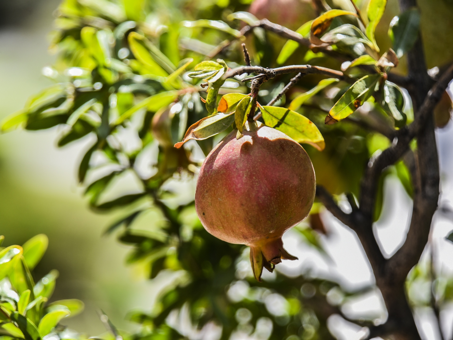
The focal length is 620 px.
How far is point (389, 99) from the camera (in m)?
0.439
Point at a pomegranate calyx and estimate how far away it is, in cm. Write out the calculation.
Pixel: (267, 256)
Edges: (252, 266), (283, 246)
Size in pixels = sqrt((283 - 252)^2 + (266 - 246)^2) = 37 px
Actual size ≈ 2.4 cm
Distance from the camera = focal length * actual size / size in pixels = 620 * 2.4 / 37 = 40.2 cm
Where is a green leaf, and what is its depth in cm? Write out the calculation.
Pixel: (293, 125)
Edges: (260, 108), (325, 144)
Size in pixels = sqrt((325 - 260)^2 + (144 - 108)^2) = 74 px
Actual size ≈ 5.1 cm
Distance from the camera = focal length * actual size / size in pixels = 620 * 5.1 / 74 = 42.7 cm
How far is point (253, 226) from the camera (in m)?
0.380
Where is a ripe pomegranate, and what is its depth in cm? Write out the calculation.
Pixel: (255, 192)
Edges: (255, 276), (262, 125)
Size in pixels = sqrt((262 - 255)^2 + (276 - 125)^2) = 151 px
Actual size ≈ 9.4 cm
Distance from the camera = focal length * actual size / size in pixels = 620 * 9.4 / 151 = 38.6 cm
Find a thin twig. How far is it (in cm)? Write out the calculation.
Pixel: (288, 70)
Edges: (226, 72), (356, 79)
Size in pixels = sqrt((356 - 226)^2 + (79 - 72)^2) = 130 px
Actual size ≈ 8.3 cm
Distance from the camera = focal length * actual size / size in pixels = 620 * 8.3 / 130 = 39.6 cm
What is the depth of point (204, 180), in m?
0.393
